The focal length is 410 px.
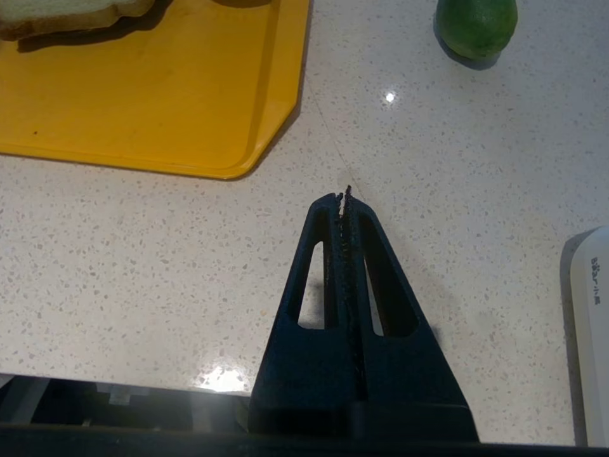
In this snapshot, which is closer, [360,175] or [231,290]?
[231,290]

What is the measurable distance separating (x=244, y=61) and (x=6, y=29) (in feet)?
0.63

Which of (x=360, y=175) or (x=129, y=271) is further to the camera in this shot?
(x=360, y=175)

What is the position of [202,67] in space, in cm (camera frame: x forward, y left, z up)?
(34.7, 8.8, 13.8)

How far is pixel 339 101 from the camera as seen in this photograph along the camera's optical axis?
0.34m

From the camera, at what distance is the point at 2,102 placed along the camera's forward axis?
0.33 m

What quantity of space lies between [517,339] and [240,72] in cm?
30.9

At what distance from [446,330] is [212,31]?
31.8 cm

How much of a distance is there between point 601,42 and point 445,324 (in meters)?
0.32

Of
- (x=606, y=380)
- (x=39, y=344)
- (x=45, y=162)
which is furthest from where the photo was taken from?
(x=45, y=162)

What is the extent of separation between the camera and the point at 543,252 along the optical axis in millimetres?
324

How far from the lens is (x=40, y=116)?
0.33 m

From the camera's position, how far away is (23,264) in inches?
11.62

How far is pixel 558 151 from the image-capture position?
1.144ft

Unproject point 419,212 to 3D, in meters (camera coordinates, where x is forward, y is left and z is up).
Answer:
(0.323, -0.091, 0.013)

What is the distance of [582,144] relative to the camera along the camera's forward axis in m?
0.35

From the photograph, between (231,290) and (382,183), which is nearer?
(231,290)

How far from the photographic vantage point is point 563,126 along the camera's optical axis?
355 mm

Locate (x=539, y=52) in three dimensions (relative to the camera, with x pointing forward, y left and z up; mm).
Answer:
(373, -217, 163)

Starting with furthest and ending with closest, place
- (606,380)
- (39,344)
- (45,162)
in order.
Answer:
(45,162) > (39,344) > (606,380)

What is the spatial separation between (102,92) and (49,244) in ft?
0.43

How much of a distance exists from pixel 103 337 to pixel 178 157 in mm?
146

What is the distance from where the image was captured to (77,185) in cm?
31.2
